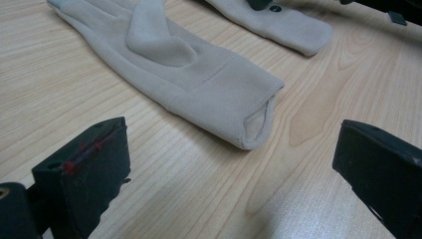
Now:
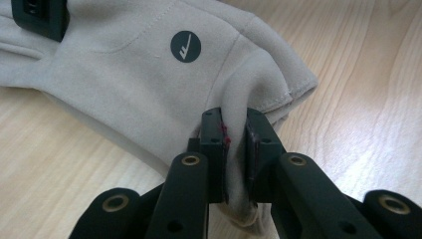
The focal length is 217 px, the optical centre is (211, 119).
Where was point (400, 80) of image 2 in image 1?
[342, 102]
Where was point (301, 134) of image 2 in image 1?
[275, 115]
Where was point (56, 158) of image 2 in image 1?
[71, 85]
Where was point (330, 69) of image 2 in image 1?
[299, 85]
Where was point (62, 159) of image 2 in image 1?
[77, 87]
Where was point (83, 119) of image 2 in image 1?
[105, 66]
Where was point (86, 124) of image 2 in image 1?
[106, 70]
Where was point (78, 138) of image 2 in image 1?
[96, 77]
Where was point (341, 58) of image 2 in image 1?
[307, 82]
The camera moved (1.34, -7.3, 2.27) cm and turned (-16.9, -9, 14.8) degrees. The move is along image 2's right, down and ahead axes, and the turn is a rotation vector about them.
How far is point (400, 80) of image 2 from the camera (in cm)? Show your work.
Same point in image 1: (342, 102)
Lens distortion: small
Without the rotation = (342, 102) rotated by (16.9, 9, -14.8) degrees = (391, -19)
Shift in y = -19 − 80 = -99 px
Pixels from centre = -19 − 119 = -138 px
Depth = (focal length × move down − pixels from centre × move ahead) / shift = (217 × (-7.3) − (-138) × 2.27) / (-99) = (-1584.1 − (-313.26)) / (-99) = -1270.84 / (-99) = 12.8 cm
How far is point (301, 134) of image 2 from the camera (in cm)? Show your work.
Same point in image 1: (275, 115)
Lens distortion: small
Without the rotation = (275, 115) rotated by (16.9, 9, -14.8) degrees = (307, 23)
Shift in y = 23 − 134 = -111 px
Pixels from centre = 23 − 119 = -96 px
Depth = (focal length × move down − pixels from centre × move ahead) / shift = (217 × (-7.3) − (-96) × 2.27) / (-111) = (-1584.1 − (-217.92)) / (-111) = -1366.18 / (-111) = 12.3 cm
